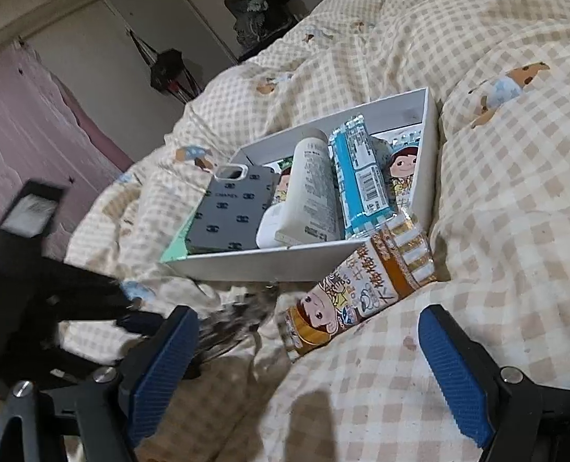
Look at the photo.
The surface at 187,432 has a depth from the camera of 16.7 centimetres.
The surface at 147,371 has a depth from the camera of 7.5 centimetres.
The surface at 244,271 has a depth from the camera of 27.0 centimetres.
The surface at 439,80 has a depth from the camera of 26.3 centimetres.
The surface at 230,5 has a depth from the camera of 221.9 centimetres.
